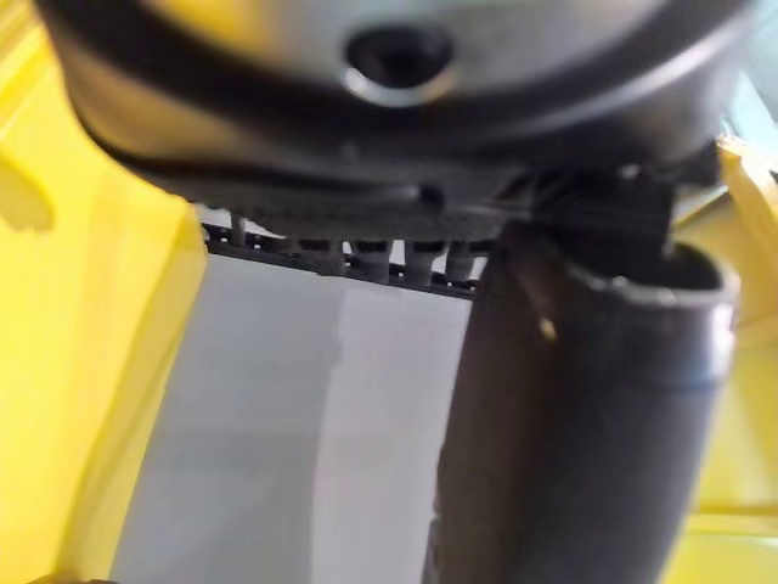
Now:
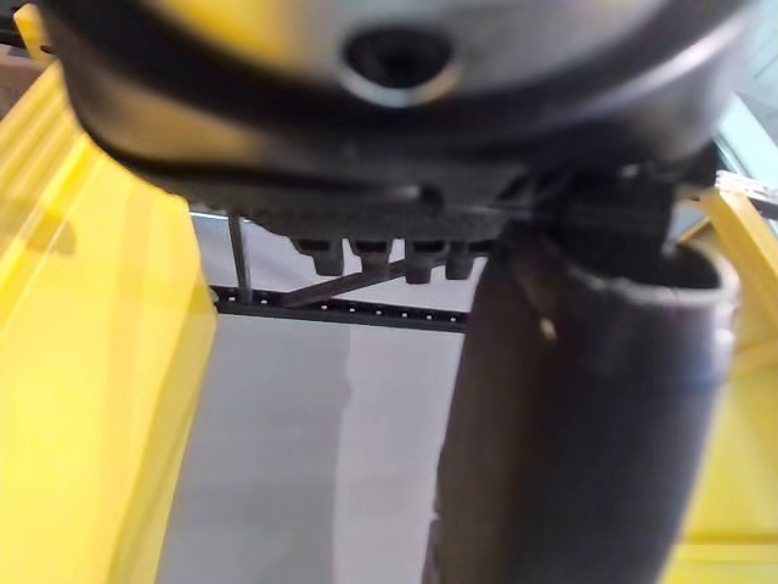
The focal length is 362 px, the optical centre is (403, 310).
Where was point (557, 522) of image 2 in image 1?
on the gripper
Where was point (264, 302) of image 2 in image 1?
[257, 246]
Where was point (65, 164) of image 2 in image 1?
hidden
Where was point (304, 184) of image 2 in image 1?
on the gripper
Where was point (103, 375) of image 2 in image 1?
[76, 282]
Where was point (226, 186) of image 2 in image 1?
on the gripper
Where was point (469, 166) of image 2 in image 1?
on the gripper
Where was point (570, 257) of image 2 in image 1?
on the gripper
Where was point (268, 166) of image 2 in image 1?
on the gripper
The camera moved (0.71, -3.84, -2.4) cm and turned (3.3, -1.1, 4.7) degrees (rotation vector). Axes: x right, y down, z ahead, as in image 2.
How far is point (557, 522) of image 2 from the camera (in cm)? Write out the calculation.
Match in image 1: it moves with the camera, so can't triangulate
Depth ≈ 5.0 cm
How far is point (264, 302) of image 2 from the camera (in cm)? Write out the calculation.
Match in image 1: (257, 246)
Lens distortion: small
With the camera's turn undone = (257, 246) rotated by (-3.3, 1.1, -4.7) degrees = (262, 279)
Disparity in y = 279 − 302 = -23 px
Pixels from centre = 279 − 310 = -31 px
Depth = (focal length × move down − pixels from centre × move ahead) ÷ disparity = (362 × (-3.84) − (-31) × (-2.4)) ÷ (-23) = (-1390.08 − 74.4) ÷ (-23) = -1464.48 ÷ (-23) = 63.7 cm
